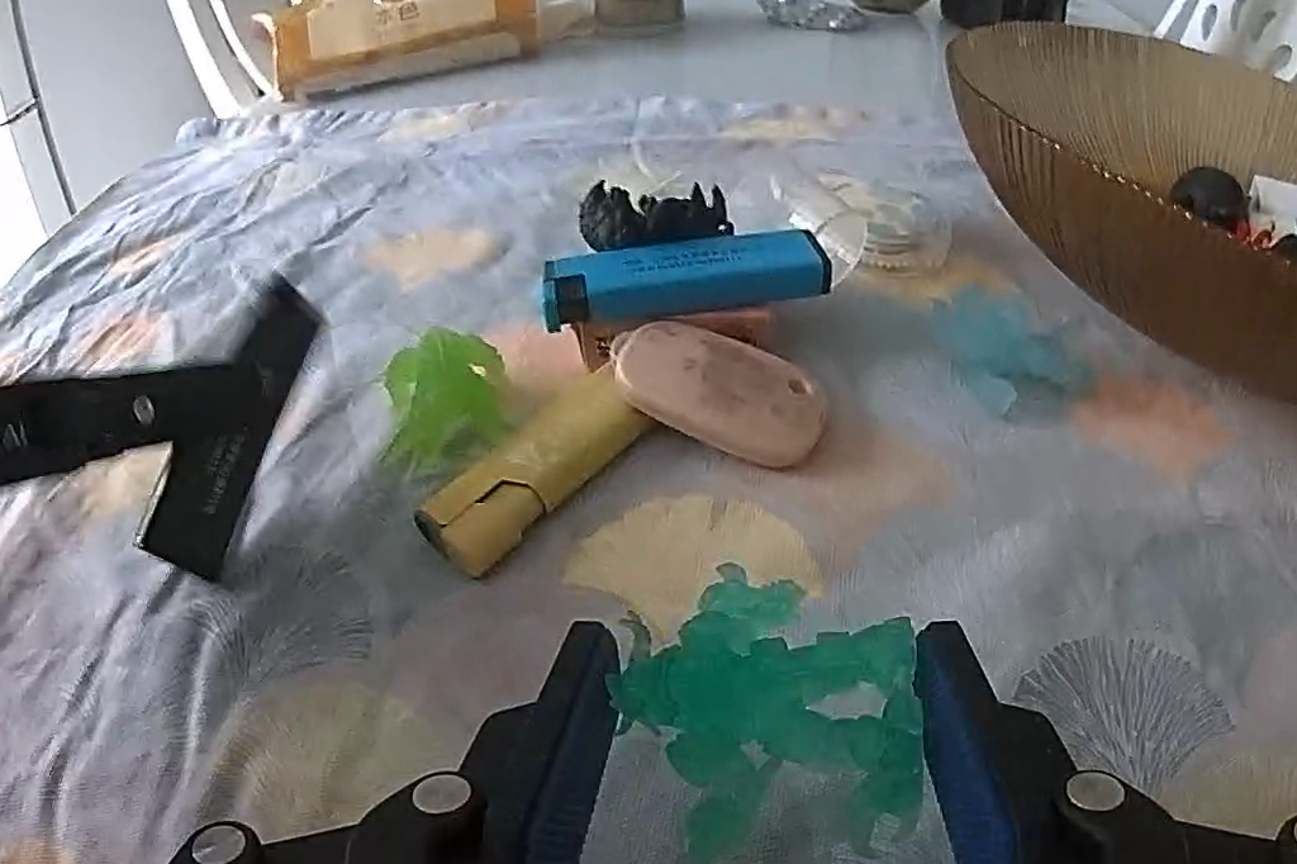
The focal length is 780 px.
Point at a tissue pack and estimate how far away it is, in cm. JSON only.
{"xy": [408, 20], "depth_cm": 43.2}
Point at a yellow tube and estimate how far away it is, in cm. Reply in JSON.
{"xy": [528, 483], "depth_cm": 17.8}
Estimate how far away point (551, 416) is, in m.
0.194
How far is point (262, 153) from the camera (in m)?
0.366
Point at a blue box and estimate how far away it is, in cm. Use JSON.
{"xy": [687, 280], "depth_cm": 20.8}
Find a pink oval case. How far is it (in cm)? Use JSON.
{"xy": [725, 390], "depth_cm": 19.7}
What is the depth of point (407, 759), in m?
0.136
